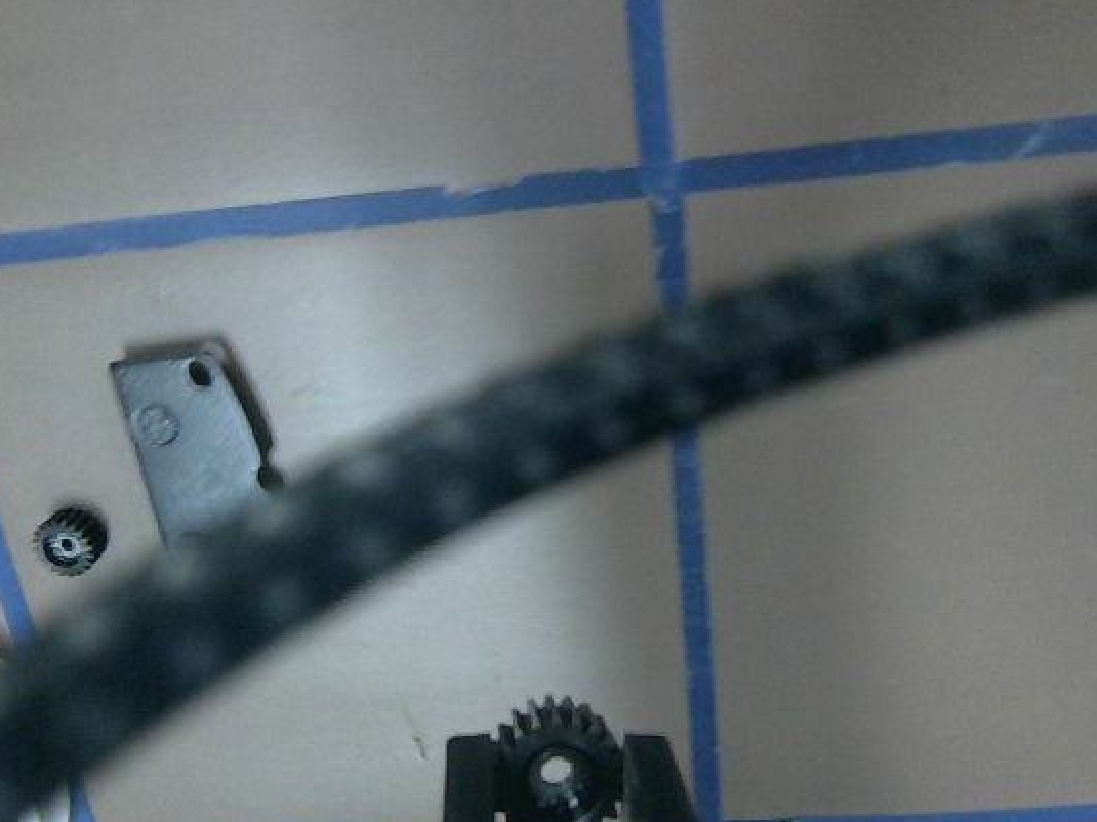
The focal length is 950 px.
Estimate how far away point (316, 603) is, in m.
0.330
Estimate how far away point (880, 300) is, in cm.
18.1
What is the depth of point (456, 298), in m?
0.293
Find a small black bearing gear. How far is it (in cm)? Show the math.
Pixel: (562, 761)
Edges: (499, 770), (622, 770)
Apparent size = 622 - 499 = 123 px
True size ~ 1.9 cm
Distance = focal length * true size / apparent size = 950 * 1.9 / 123 = 14.7 cm
